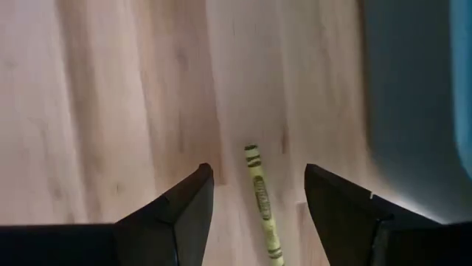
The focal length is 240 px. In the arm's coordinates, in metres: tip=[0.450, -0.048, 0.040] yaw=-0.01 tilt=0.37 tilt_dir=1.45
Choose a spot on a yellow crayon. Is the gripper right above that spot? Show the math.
Yellow crayon: pixel (262, 199)
Spot straight below the gripper: (254, 163)
Error right in the image ≈ 0.004 m
Error up in the image ≈ -0.023 m
Image right, in the arm's axes = (cos(yaw), sin(yaw)) = (cos(-0.01), sin(-0.01)) = (1.000, -0.010)
Image up, in the arm's axes = (-sin(yaw), cos(yaw)) = (0.010, 1.000)
Move = error right * image right + error up * image up = 0.004 * (1.000, -0.010) + (-0.023) * (0.010, 1.000) = (0.004, -0.023) m
Target = tip + move = (0.450, -0.048) + (0.004, -0.023) = (0.454, -0.071) m
Length of the move = sqrt(0.004^2 + (-0.023)^2) = 0.023 m
Lined up (within 0.02 m)? 0.023 >= 0.02, so no
